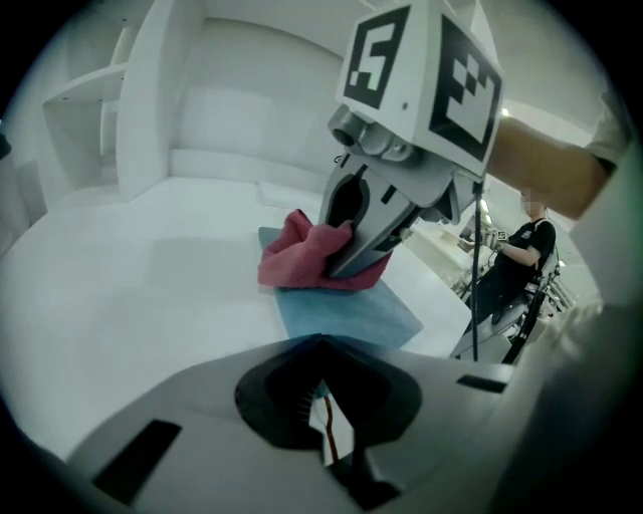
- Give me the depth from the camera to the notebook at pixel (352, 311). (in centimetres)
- Approximately 15.3 centimetres.
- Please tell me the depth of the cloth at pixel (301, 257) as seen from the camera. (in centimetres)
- Approximately 11.5 centimetres.
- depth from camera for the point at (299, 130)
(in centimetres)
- Approximately 41.2 centimetres.
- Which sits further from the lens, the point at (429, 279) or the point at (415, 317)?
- The point at (429, 279).
